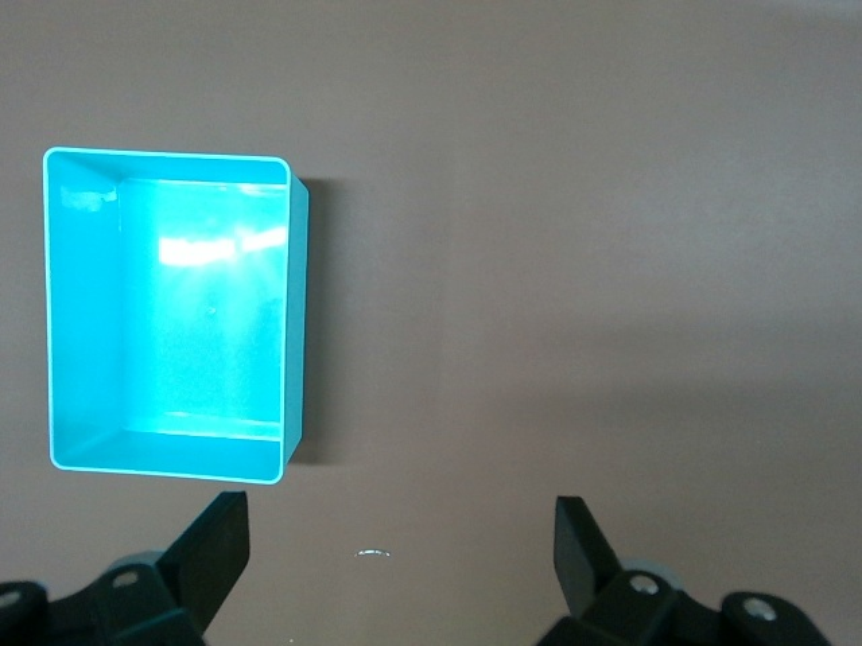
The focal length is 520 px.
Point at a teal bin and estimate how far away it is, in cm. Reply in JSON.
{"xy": [169, 156], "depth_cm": 49.5}
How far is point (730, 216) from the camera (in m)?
0.580
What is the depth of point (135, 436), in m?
0.609
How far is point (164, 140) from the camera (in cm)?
58.8
